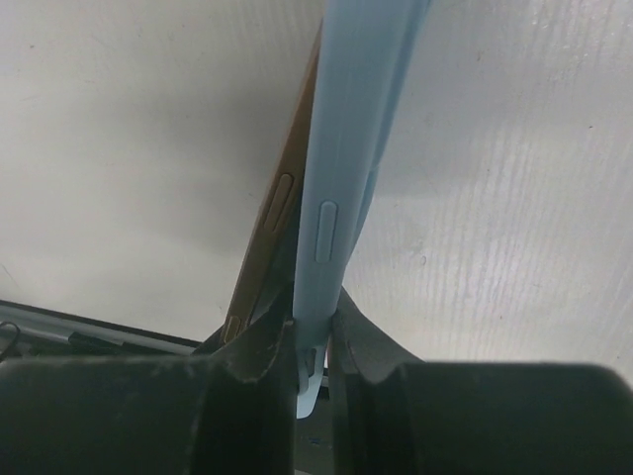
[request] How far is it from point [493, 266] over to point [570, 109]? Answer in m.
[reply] 0.073 m
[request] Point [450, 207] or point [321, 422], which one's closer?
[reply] Point [450, 207]
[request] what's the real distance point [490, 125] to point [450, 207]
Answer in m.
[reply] 0.037 m
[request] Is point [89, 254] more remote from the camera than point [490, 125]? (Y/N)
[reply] Y
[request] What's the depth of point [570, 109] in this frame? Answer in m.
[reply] 0.129 m
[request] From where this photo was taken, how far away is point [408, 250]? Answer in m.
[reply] 0.185 m
